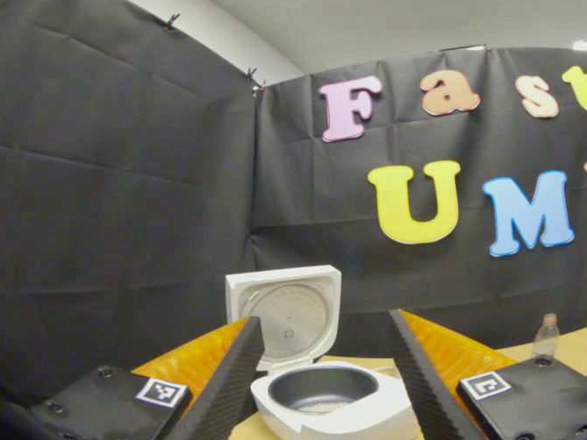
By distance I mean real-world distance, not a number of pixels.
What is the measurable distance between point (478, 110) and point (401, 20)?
1.842 meters

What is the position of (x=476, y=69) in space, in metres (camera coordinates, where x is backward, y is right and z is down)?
(-0.901, 0.834, -0.767)

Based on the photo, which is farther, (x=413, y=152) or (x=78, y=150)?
(x=413, y=152)

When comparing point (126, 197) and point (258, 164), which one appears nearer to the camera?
point (126, 197)

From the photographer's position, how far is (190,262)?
40.86 inches

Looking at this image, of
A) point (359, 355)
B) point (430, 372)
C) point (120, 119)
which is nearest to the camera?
point (430, 372)

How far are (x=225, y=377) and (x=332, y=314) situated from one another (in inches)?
24.29

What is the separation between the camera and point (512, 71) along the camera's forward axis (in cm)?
81.9

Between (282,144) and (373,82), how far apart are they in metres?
0.567

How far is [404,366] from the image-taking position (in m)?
0.112

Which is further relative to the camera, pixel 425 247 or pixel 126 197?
pixel 425 247

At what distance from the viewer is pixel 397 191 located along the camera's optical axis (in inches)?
40.44

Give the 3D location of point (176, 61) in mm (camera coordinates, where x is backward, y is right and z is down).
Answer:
(-973, -536, -768)

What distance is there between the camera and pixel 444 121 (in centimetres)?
97.4

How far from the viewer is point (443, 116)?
978mm

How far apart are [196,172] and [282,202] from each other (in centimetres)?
41.2

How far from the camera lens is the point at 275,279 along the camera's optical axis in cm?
56.2

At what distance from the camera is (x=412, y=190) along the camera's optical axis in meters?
1.008

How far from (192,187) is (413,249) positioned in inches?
35.75

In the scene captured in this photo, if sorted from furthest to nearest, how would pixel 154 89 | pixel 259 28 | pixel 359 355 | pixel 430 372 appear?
pixel 259 28 > pixel 359 355 > pixel 154 89 > pixel 430 372

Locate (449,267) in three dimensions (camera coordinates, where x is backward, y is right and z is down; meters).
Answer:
(-0.918, 0.574, 0.216)

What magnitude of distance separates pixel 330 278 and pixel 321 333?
0.581 ft

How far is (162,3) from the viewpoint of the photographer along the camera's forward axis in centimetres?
129.4
